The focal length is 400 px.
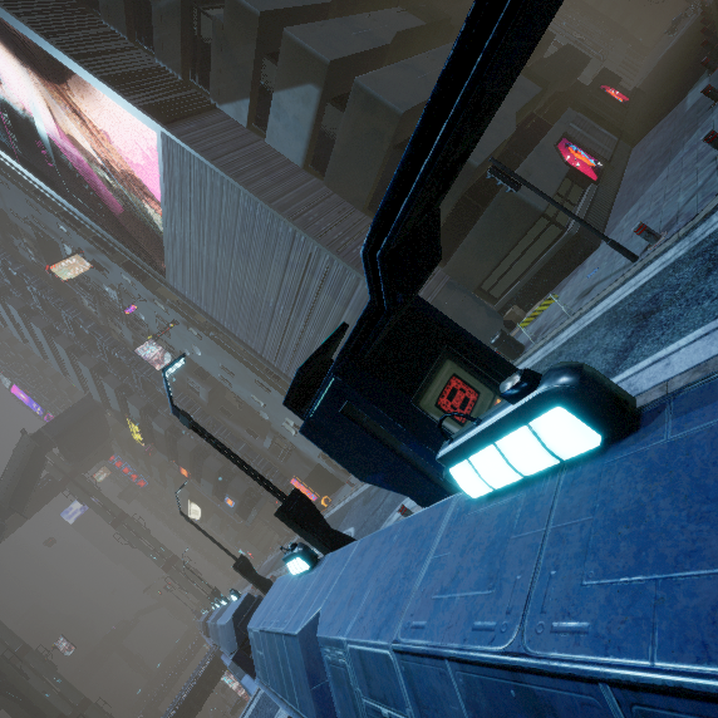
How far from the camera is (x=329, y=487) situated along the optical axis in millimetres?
31798

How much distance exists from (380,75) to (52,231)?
27723 mm

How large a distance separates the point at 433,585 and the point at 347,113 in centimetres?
1529

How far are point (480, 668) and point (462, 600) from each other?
0.40 m

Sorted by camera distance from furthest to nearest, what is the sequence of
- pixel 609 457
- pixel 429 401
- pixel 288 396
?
pixel 288 396 > pixel 429 401 > pixel 609 457

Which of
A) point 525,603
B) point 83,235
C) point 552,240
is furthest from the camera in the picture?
point 83,235

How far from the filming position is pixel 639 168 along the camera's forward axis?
15.0 metres

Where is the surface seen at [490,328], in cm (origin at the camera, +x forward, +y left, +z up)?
(1518, -489, 114)

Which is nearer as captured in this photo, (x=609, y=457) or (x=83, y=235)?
(x=609, y=457)

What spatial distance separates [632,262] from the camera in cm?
929

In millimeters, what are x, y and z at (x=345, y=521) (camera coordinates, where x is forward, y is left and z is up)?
(19231, 663, -7824)

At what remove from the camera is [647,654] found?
1171 mm

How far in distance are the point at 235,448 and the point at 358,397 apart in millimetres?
29485

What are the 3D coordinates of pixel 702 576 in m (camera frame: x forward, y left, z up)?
(1.19, -0.99, -0.63)

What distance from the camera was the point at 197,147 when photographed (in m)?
14.9

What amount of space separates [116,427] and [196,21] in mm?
57706

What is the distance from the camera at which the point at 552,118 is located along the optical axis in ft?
76.8

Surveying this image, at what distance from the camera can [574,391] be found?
189 cm

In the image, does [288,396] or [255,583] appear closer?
[288,396]

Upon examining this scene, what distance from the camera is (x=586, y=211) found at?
13663 millimetres

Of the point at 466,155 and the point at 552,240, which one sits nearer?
the point at 466,155

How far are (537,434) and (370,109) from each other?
568 inches

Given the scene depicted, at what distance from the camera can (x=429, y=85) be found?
14966 millimetres
